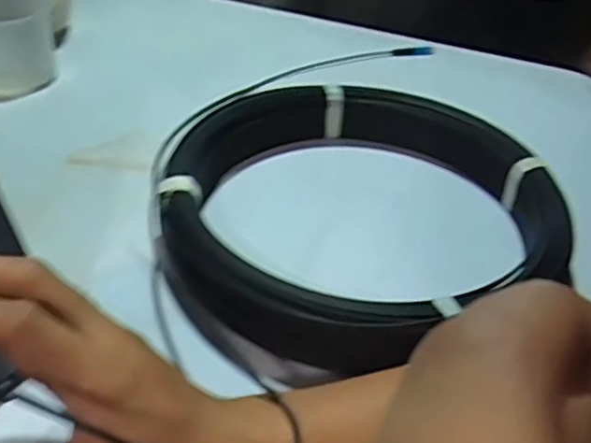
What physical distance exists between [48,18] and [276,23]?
0.33 meters

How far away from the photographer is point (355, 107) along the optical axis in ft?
1.86

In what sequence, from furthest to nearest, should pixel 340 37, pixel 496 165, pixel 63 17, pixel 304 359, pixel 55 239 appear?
pixel 340 37
pixel 63 17
pixel 496 165
pixel 55 239
pixel 304 359

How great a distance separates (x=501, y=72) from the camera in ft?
2.42

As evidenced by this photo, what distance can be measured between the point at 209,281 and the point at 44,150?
0.24 metres

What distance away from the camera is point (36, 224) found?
0.47 meters

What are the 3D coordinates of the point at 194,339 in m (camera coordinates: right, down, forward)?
(-0.063, 0.074, 0.387)

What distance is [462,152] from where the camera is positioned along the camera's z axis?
54.4 centimetres

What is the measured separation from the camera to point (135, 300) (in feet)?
1.37

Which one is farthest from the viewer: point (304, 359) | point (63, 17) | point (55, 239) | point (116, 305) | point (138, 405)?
point (63, 17)

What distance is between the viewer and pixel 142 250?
0.45m

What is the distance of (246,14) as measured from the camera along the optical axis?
818 mm

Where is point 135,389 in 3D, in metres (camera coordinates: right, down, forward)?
(-0.065, 0.068, 0.250)

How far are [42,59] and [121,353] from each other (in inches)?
17.66

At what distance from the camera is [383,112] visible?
0.56 meters

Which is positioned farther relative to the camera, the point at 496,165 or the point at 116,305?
the point at 496,165

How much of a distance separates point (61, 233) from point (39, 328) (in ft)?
0.79

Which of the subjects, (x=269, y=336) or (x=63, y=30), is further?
(x=63, y=30)

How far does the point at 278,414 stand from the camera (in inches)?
11.61

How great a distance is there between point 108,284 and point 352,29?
0.52 meters

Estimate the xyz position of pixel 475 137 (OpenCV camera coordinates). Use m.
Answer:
(0.155, -0.072, 0.527)

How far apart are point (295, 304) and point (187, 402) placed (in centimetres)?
10.6

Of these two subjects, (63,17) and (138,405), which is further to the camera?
(63,17)
